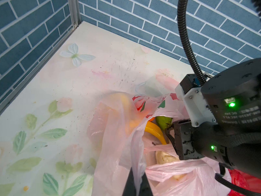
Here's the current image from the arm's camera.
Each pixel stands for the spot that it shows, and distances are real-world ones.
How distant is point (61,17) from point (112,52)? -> 25.0 cm
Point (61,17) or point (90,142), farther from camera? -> Point (61,17)
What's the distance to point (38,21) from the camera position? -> 40.1 cm
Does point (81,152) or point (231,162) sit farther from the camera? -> Point (81,152)
